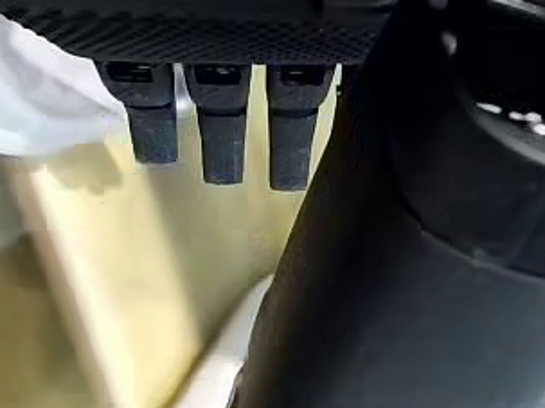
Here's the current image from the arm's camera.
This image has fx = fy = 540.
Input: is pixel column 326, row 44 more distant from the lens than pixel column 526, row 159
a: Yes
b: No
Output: a: Yes
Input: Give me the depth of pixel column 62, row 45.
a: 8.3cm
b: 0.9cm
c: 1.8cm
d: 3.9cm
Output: a: 8.3cm
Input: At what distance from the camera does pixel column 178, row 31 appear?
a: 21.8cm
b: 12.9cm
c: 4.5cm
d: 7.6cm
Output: d: 7.6cm
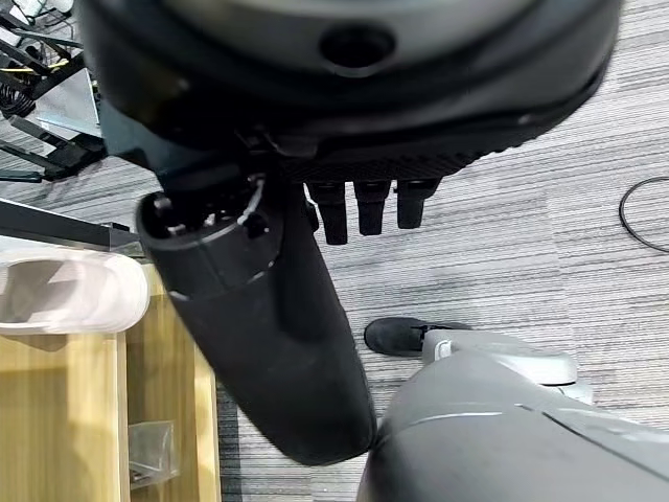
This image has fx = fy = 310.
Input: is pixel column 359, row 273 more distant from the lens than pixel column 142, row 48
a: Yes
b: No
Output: a: Yes
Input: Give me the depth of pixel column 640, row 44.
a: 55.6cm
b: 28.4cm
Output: a: 55.6cm
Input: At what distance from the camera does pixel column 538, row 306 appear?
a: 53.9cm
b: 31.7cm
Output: a: 53.9cm
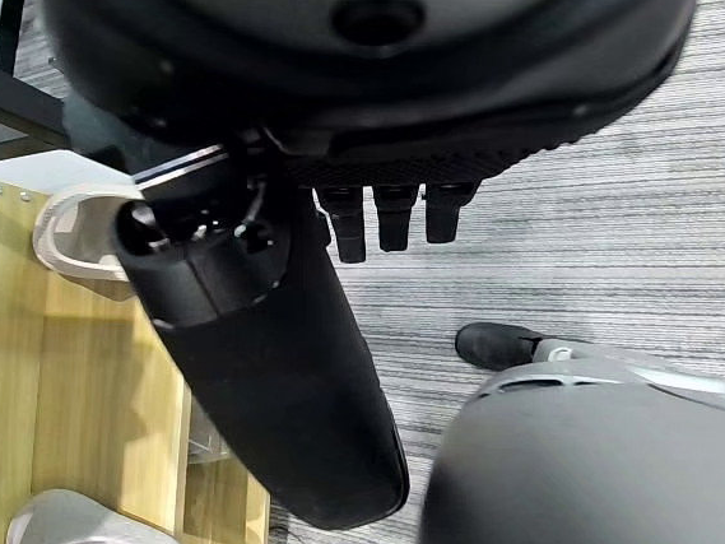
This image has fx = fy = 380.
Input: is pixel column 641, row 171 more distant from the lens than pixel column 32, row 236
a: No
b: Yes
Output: b: Yes
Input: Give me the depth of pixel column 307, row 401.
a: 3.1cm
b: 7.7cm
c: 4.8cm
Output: b: 7.7cm
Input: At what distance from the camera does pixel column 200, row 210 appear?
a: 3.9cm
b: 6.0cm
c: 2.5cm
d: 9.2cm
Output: b: 6.0cm
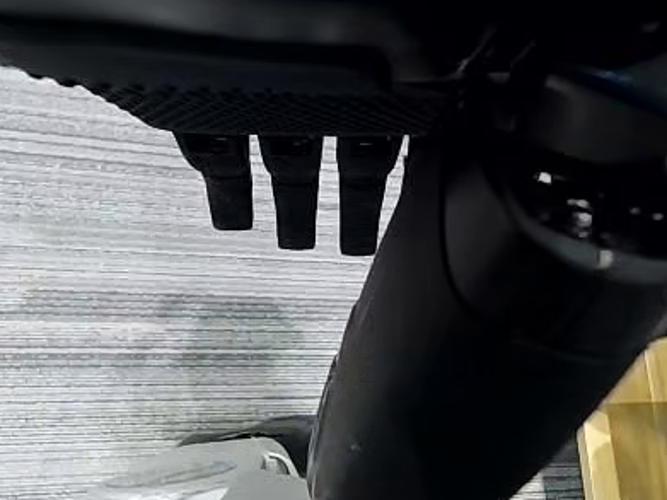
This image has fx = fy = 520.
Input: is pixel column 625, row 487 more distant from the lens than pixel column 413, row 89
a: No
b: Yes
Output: b: Yes
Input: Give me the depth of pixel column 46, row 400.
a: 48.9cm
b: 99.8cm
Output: a: 48.9cm
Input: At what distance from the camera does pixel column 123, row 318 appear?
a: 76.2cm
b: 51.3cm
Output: b: 51.3cm
